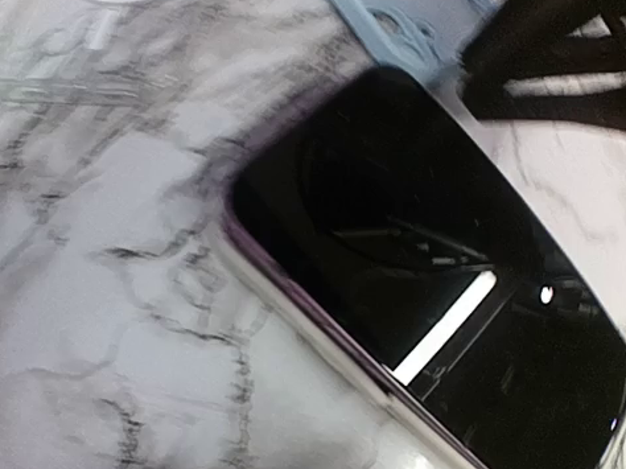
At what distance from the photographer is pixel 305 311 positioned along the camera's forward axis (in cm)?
10.5

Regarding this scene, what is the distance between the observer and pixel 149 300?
116 mm

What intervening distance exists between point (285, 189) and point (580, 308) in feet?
0.329

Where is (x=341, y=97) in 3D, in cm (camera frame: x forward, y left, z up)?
(12.1, -0.8, 3.9)

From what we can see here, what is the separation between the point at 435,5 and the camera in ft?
0.586

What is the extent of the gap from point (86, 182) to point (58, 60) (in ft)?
0.175

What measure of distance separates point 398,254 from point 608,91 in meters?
0.082

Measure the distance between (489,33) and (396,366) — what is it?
0.120 meters

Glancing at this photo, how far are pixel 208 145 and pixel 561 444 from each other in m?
0.144

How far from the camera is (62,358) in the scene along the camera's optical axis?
0.344 feet

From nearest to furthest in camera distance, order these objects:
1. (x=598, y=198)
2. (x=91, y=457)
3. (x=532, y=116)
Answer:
(x=91, y=457) < (x=532, y=116) < (x=598, y=198)

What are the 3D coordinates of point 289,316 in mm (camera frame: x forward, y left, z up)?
(122, 6, -23)

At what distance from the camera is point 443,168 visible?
12.3cm

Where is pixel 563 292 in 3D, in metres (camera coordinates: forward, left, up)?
(0.124, -0.079, -0.017)

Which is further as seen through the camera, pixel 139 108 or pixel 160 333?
pixel 139 108

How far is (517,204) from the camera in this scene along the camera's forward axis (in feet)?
0.418

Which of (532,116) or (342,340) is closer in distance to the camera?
(342,340)

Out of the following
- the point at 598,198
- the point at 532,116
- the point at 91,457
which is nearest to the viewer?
the point at 91,457

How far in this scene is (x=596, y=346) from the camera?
123 mm

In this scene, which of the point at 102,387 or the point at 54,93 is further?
the point at 54,93

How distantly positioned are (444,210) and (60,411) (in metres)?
0.119

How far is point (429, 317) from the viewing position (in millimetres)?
110

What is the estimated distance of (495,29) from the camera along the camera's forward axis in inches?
5.48
